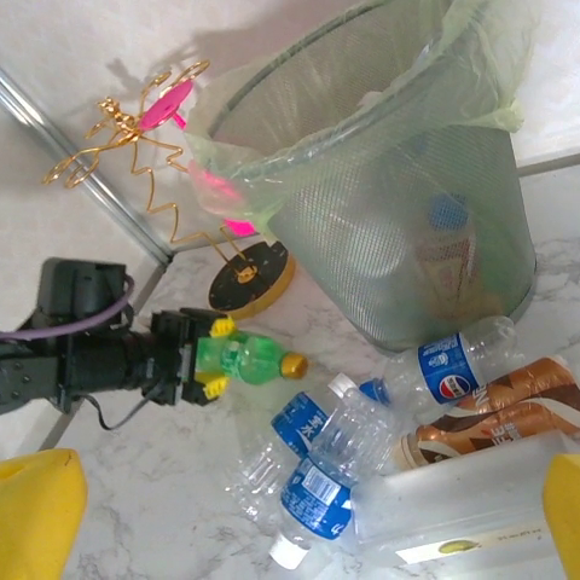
Suppose the yellow cap seen at column 294, row 367 gets packed so it sits right over the blue-capped bottle seen at column 421, row 383. In the photo, does the yellow cap seen at column 294, row 367 move left or right?
right

To crop the yellow cap seen at column 294, row 367 out of this picture while leaving the blue-capped bottle seen at column 421, row 383 in, which edge, left or right, should the crop come from?
left

